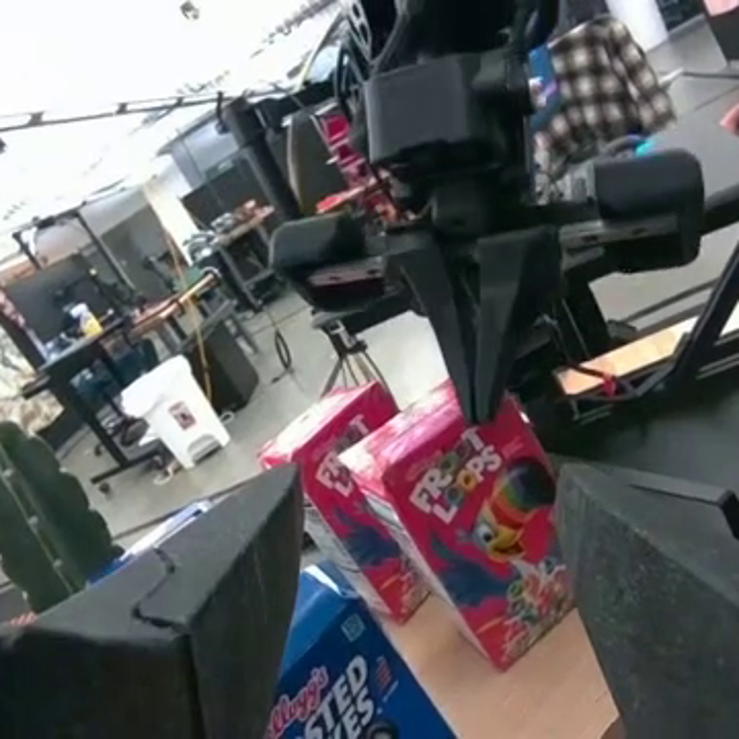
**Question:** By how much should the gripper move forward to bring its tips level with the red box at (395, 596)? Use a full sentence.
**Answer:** The fingertips would draw level with the red box at (395, 596) after a forward move of 210 mm.

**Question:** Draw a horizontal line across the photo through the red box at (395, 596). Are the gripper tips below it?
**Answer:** No.

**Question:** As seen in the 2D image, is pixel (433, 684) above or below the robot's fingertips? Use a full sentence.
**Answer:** Pixel (433, 684) appears below the robot's fingertips in the 2D image.

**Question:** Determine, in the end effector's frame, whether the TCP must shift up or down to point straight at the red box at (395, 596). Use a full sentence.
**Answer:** For pointing at the red box at (395, 596), the required vertical shift in the gripper's frame is down.

